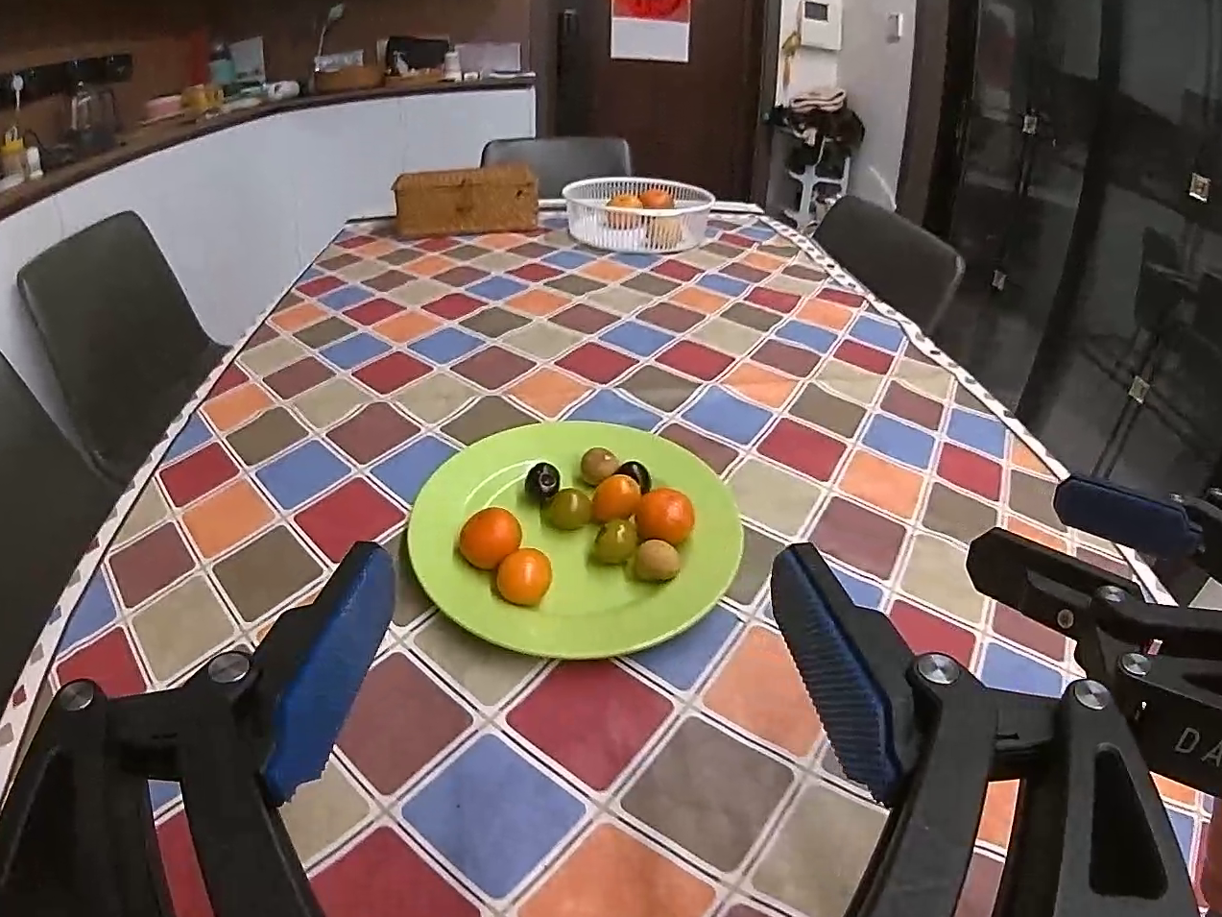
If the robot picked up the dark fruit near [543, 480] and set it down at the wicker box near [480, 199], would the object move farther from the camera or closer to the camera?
farther
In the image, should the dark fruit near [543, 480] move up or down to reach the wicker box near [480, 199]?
up
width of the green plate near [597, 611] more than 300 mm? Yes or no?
no
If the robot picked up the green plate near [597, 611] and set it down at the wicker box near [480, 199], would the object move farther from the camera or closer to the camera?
farther
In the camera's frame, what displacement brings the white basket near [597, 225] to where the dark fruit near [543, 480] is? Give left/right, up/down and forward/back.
left 51 mm; down 328 mm; back 502 mm
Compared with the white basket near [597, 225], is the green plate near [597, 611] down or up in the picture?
down
